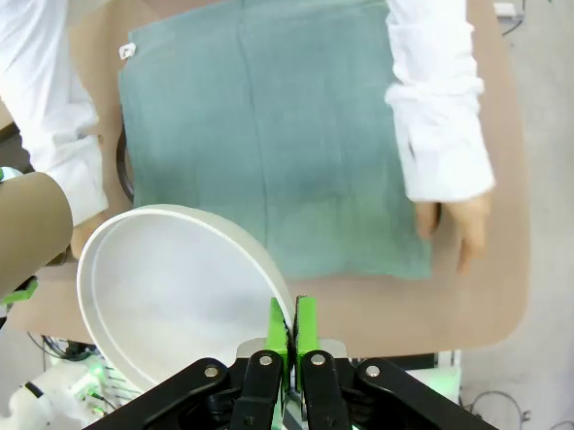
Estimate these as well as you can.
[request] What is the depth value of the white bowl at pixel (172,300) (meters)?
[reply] 0.176 meters
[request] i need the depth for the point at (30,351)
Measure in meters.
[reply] 1.996 meters
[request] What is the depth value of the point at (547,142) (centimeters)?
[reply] 106.1 centimeters
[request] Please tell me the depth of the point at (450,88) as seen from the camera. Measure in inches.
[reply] 10.6 inches
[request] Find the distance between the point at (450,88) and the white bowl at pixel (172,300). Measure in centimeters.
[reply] 27.1 centimeters
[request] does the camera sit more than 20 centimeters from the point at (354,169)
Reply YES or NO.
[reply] YES
